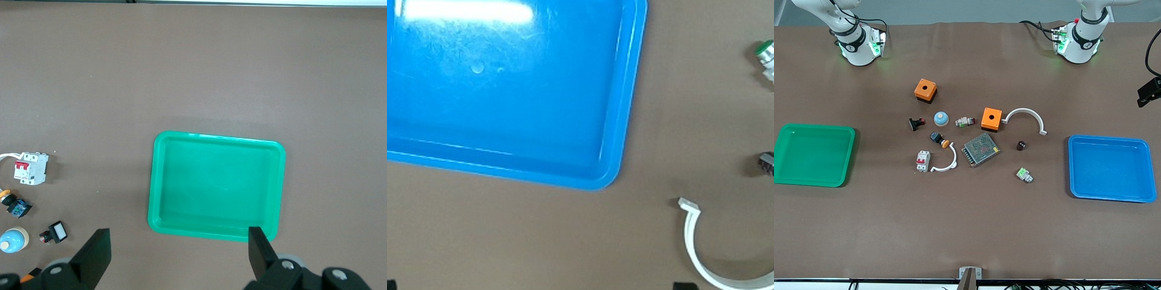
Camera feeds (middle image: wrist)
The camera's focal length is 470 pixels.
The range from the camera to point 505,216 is 0.623m.
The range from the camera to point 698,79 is 0.589m.
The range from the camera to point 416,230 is 0.627m.
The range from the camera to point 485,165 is 0.583m.
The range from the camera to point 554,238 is 0.630m.
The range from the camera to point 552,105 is 0.594m.
